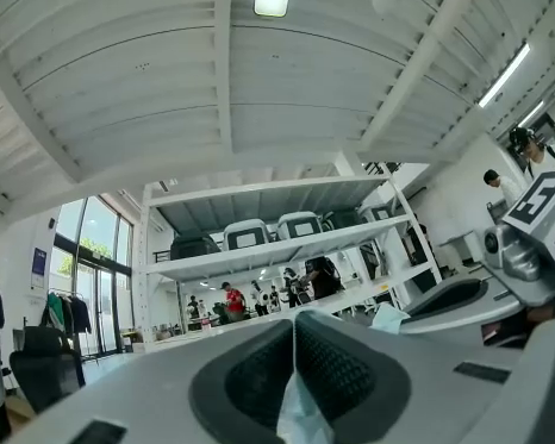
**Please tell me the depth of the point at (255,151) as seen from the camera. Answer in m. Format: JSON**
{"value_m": 2.0}

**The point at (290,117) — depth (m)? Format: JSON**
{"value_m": 1.9}

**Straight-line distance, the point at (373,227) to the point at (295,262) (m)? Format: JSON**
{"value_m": 0.8}

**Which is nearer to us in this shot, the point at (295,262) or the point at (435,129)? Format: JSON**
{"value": "point at (295,262)"}

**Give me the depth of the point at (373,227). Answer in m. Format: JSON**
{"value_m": 1.2}

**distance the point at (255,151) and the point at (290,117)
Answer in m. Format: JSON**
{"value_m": 0.6}

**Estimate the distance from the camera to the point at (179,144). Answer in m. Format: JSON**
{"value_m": 1.8}

